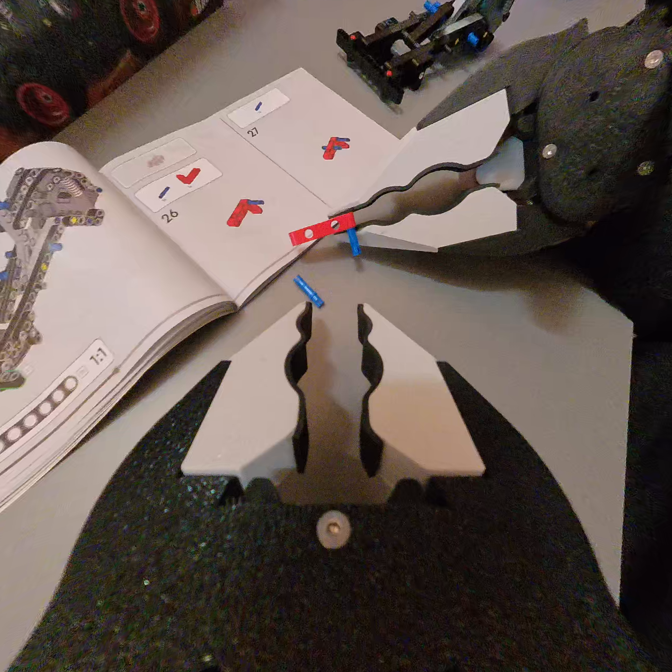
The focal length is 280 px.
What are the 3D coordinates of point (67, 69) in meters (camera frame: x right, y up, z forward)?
(-0.166, 0.165, 0.174)

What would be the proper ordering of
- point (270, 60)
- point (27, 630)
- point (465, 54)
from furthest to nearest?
1. point (465, 54)
2. point (270, 60)
3. point (27, 630)

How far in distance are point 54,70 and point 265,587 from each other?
282 millimetres

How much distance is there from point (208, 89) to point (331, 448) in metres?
0.279

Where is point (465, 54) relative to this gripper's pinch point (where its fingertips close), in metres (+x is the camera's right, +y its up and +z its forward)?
(0.136, 0.281, 0.143)

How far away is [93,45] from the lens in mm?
181

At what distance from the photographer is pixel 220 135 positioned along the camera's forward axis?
0.677ft

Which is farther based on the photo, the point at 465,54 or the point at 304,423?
the point at 465,54

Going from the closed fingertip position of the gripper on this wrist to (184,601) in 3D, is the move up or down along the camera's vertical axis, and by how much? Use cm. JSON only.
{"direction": "down", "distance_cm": 5.4}

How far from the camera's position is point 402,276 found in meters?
0.195

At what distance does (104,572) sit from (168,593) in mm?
15

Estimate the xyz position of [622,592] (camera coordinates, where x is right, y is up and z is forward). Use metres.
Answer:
(0.162, -0.145, 0.159)

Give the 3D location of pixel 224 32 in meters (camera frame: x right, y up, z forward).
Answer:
(-0.097, 0.263, 0.244)

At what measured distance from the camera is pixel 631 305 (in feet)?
0.711

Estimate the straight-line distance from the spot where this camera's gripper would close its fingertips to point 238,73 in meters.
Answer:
0.230

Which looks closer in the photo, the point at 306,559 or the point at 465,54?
the point at 306,559

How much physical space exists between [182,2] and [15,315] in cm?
26.5

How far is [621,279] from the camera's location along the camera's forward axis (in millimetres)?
213

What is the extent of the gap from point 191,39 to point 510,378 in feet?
1.195

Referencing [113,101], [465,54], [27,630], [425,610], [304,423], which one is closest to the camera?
[425,610]

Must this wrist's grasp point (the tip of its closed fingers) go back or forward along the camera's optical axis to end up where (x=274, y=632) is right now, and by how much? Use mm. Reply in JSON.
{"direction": "back", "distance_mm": 113}

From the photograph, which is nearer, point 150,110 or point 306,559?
point 306,559

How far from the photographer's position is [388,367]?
93mm

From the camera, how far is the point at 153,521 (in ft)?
0.179

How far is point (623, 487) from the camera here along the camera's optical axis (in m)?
0.171

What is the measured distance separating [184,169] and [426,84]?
240 mm

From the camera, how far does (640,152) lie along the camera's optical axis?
0.127 meters
